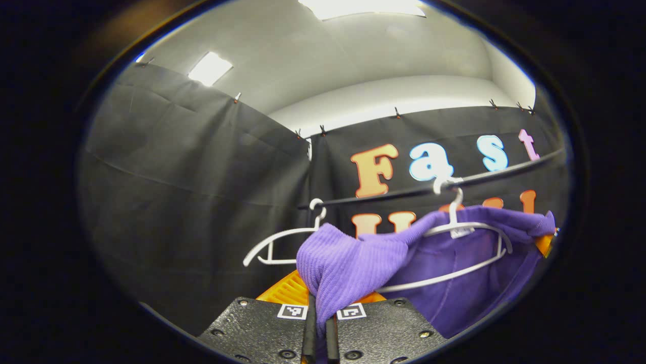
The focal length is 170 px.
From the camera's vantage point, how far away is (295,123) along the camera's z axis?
266.4cm

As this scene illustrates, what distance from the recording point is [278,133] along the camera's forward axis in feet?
3.388

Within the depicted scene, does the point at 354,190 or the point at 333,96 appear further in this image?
the point at 333,96

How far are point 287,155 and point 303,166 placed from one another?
14.7cm

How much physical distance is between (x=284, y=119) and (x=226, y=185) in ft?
8.440

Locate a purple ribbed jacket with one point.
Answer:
(456, 283)

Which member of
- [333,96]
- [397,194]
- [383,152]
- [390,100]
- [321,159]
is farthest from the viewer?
[333,96]

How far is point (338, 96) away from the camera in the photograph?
2333mm

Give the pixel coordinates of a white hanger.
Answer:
(470, 243)

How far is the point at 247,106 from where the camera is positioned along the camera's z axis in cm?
86.0

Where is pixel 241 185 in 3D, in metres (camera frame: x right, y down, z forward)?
(-0.378, 0.018, 0.684)

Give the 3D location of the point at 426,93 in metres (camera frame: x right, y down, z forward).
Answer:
(1.345, -1.312, 1.486)

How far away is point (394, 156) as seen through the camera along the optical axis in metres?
0.842

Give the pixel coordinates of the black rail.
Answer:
[385,195]

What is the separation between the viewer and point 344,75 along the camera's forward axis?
193.7 cm

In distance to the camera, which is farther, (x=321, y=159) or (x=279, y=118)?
(x=279, y=118)

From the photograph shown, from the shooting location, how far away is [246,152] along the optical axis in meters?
0.766

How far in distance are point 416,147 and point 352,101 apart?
1806 mm

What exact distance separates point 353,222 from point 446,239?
26.36 inches

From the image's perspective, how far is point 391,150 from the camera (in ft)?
2.832
